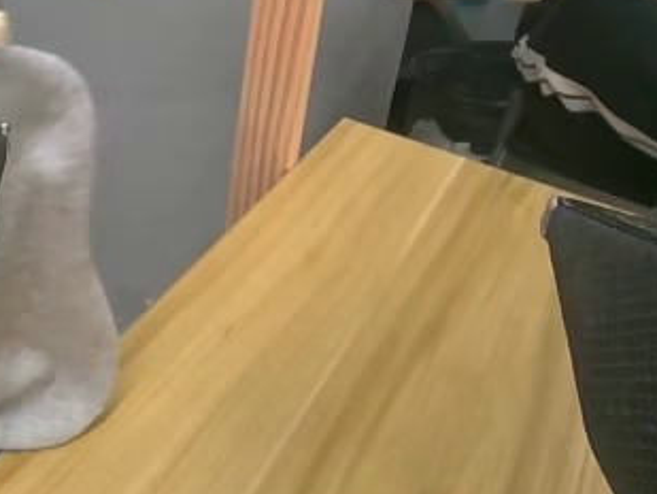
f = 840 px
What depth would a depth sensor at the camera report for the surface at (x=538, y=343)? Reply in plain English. The camera sees the surface at (x=538, y=343) at a depth of 48.1 centimetres.
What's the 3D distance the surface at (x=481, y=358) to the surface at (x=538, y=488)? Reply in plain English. Taking depth into account, the surface at (x=481, y=358) and the surface at (x=538, y=488) are 8.1 centimetres apart.
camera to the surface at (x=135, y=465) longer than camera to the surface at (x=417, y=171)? nope
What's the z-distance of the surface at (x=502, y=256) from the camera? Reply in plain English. The distance between the lens and the surface at (x=502, y=256) is 54.6 centimetres.
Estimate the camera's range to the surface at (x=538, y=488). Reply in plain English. The z-distance from the camera to the surface at (x=538, y=488) is 40.5 centimetres.
